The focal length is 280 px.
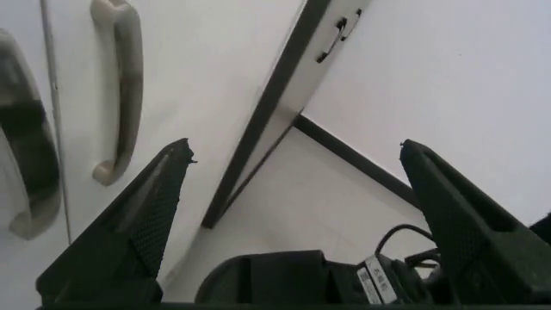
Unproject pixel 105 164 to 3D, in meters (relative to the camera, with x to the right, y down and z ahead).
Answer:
(-0.104, 0.003, 0.176)

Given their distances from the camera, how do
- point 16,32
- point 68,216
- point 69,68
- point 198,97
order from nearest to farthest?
point 16,32 < point 69,68 < point 68,216 < point 198,97

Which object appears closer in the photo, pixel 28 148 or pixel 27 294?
pixel 28 148

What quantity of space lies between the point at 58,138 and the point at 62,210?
4.6 centimetres

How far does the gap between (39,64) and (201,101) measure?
175mm

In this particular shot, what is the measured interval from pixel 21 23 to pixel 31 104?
0.029 meters

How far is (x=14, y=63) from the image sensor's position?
101mm

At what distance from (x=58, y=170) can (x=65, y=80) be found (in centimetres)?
4.5

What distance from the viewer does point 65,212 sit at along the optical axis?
160 millimetres

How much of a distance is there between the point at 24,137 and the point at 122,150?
61 mm

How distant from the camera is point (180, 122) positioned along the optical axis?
0.267m

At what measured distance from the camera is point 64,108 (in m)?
0.132

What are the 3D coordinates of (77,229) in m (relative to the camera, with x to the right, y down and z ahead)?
(-0.127, 0.046, 0.183)

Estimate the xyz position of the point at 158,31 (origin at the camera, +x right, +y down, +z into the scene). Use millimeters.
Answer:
(-72, -81, 178)

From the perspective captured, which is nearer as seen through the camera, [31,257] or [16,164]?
[16,164]

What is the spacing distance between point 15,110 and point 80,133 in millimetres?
43

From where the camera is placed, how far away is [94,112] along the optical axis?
152mm

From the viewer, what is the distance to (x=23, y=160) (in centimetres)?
11.7

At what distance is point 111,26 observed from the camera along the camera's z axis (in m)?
0.132

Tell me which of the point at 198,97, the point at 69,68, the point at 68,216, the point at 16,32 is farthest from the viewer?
the point at 198,97

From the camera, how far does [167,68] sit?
206 millimetres

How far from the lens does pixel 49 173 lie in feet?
0.429

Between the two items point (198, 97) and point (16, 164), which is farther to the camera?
point (198, 97)
